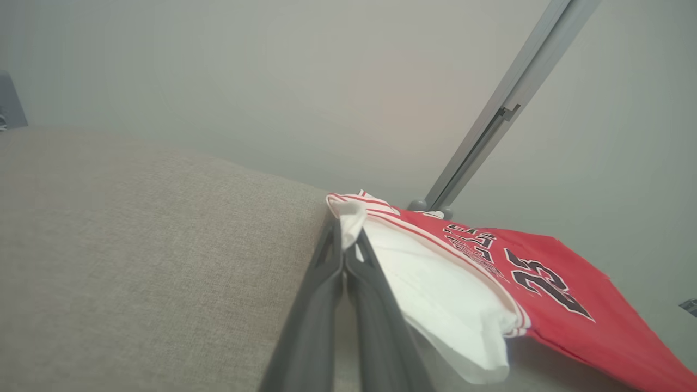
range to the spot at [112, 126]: 23 inches
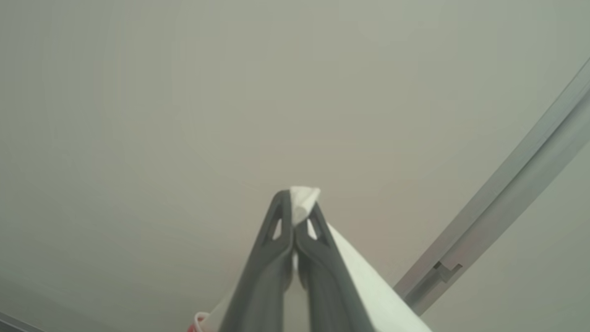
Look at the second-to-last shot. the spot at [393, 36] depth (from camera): 18 inches
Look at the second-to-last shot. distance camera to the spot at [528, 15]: 17 inches
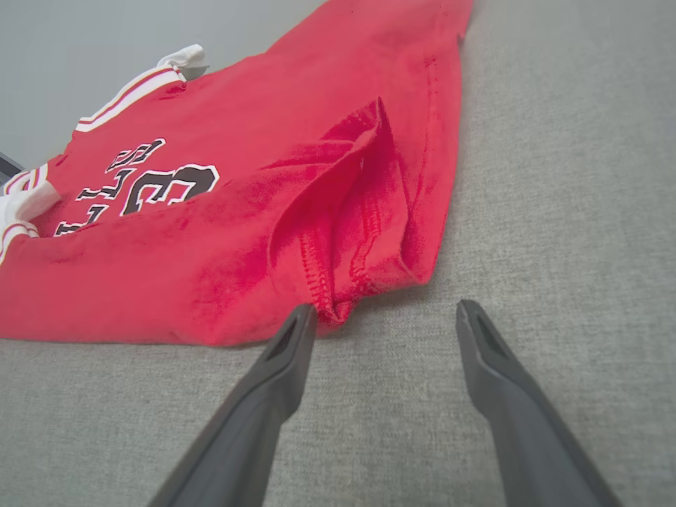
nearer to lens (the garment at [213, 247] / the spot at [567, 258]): the spot at [567, 258]
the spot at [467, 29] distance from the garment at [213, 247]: 7 inches
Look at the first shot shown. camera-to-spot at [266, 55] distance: 19 inches
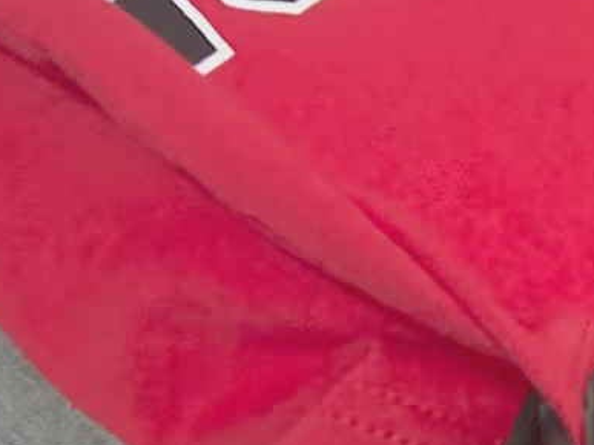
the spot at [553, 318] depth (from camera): 5 inches
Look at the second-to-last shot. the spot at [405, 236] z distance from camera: 5 inches
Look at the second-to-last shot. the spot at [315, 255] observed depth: 5 inches
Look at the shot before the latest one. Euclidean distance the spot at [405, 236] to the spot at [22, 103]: 41 inches
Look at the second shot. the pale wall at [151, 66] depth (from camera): 13 inches
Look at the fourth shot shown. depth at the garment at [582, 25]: 6 inches
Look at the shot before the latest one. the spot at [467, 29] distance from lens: 7 inches
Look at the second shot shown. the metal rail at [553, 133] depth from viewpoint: 14 inches
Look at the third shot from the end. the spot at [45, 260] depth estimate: 16 inches
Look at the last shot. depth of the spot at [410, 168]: 6 inches
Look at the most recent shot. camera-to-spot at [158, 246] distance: 6 inches
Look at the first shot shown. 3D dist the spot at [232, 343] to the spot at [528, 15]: 24 inches
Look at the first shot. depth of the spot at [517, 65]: 19 inches
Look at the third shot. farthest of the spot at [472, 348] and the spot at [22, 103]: the spot at [22, 103]
